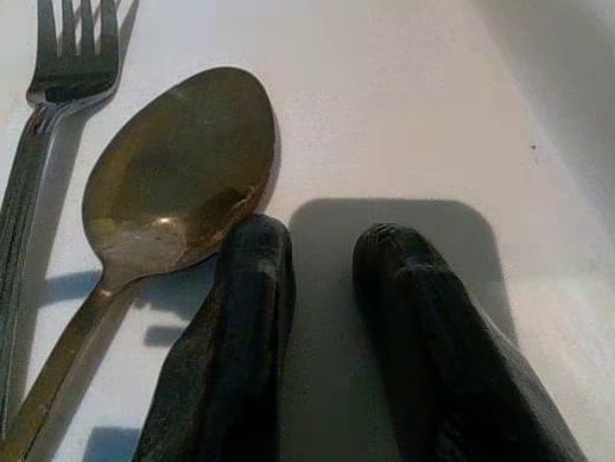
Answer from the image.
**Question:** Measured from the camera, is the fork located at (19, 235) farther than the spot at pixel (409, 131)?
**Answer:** No.

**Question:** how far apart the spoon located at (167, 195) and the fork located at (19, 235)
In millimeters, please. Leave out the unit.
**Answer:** 36

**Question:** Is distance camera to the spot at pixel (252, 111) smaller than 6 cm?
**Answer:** No.

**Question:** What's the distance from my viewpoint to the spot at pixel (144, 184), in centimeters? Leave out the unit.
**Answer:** 10.1

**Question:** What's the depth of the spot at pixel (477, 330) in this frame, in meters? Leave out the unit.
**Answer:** 0.071

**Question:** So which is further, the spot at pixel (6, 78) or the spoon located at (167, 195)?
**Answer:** spot at pixel (6, 78)

